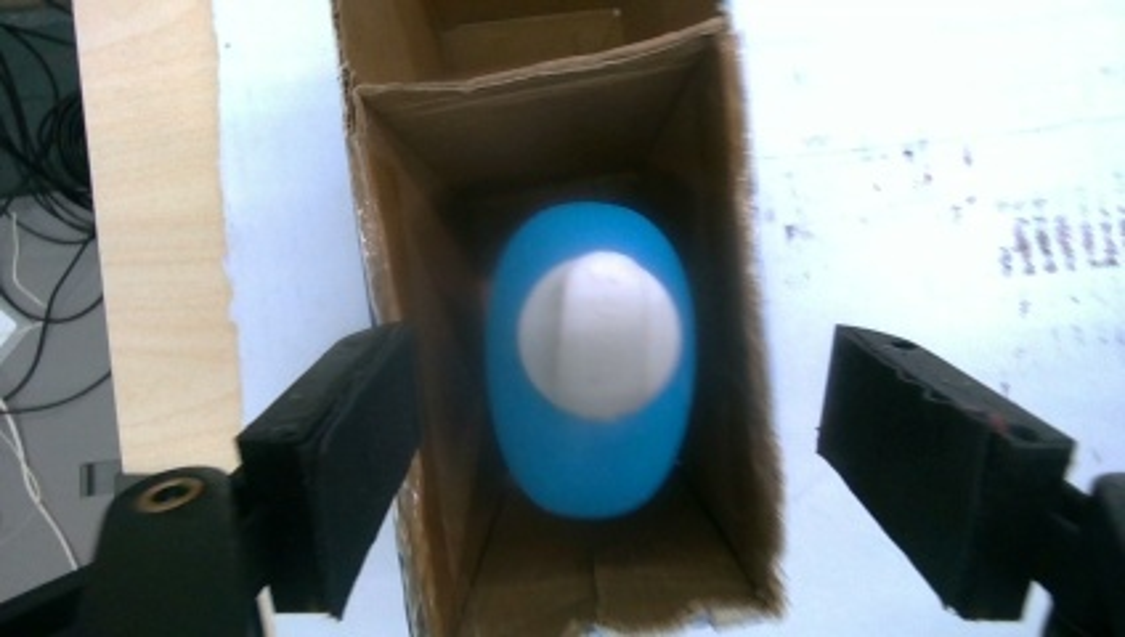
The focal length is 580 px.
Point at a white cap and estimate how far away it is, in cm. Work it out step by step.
Location: (598, 319)
Endpoints: (541, 278), (657, 395)
Size in the image = √((657 − 541)² + (395 − 278)²) = 165 px
Real size ≈ 3.3 cm
Distance from the camera = focal length × real size / size in the image = 580 × 3.3 / 165 = 11.6 cm
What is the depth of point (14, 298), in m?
1.02
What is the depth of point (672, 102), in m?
0.19
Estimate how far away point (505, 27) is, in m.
0.31
